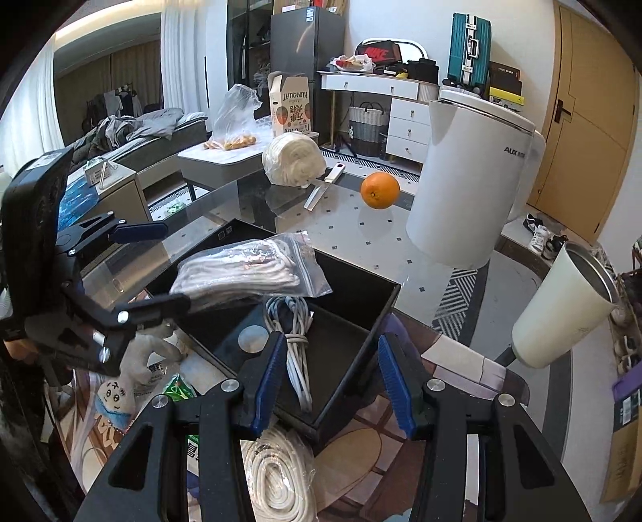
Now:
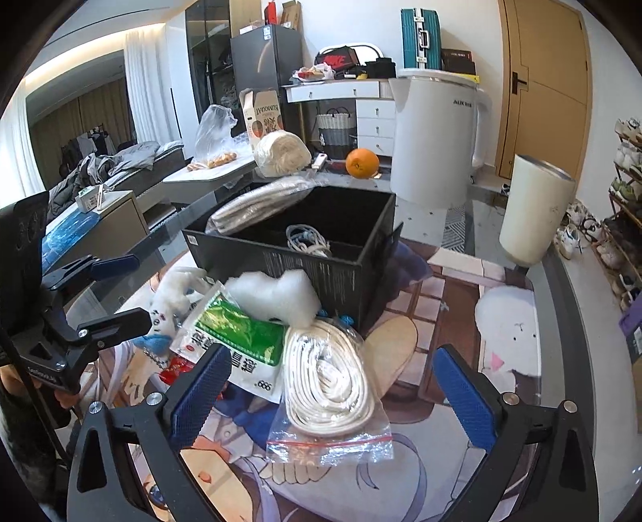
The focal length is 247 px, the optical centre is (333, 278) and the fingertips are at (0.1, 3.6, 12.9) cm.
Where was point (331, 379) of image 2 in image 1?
[276, 491]
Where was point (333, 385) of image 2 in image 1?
[277, 497]
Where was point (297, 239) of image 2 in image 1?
[274, 306]
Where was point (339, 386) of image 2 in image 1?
[282, 500]
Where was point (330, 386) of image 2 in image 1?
[274, 497]
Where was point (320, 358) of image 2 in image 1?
[270, 470]
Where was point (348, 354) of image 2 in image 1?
[297, 472]
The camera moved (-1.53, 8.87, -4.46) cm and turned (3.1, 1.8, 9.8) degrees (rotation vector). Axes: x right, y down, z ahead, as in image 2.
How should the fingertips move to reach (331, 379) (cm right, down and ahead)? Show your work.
Match in image 1: (276, 491)
Lens distortion: too large to triangulate
Depth by eye ≈ 15.1 cm
Right of the camera ≈ -0.1 cm
Down from the camera ≈ 6.5 cm
Offset = (right, down, depth) - fingertips = (-0.1, 6.5, 15.1) - (0.1, 3.6, 12.9) = (-0.2, 2.9, 2.2) cm
Would the fingertips close on that exact spot? no
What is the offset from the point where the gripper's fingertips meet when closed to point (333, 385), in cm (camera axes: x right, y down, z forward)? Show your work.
Match in image 1: (277, 497)
Lens distortion: too large to triangulate
Depth by eye ≈ 14.8 cm
Right of the camera ≈ 0.0 cm
Down from the camera ≈ 6.9 cm
Offset = (right, down, depth) - fingertips = (0.0, 6.9, 14.8) - (0.1, 3.6, 12.9) = (-0.1, 3.3, 1.9) cm
Would the fingertips close on that exact spot? no
